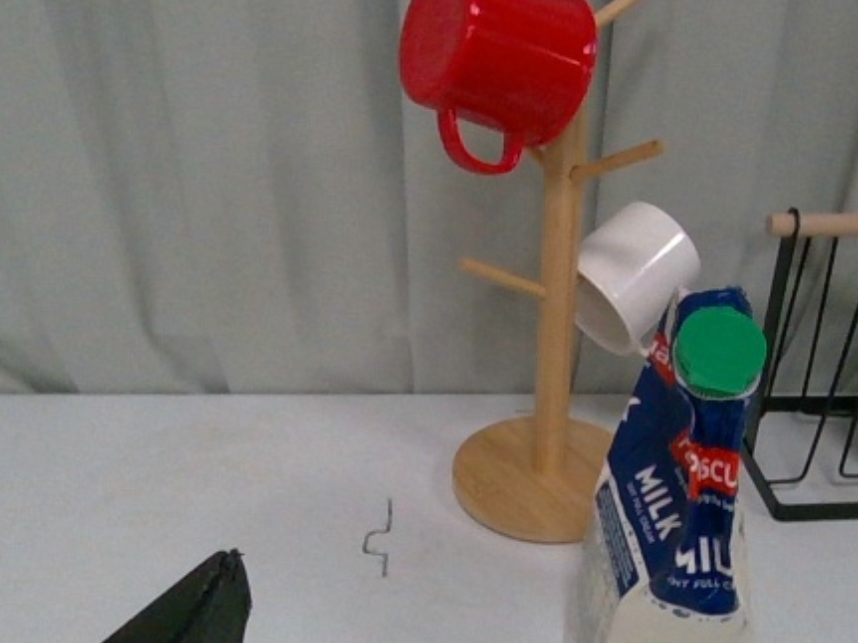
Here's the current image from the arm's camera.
The sideways correction needed to align the end effector with the milk located at (x=669, y=542) is 6.2 cm right.
The fingertips would come level with the milk located at (x=669, y=542) after a forward move of 15.7 cm.
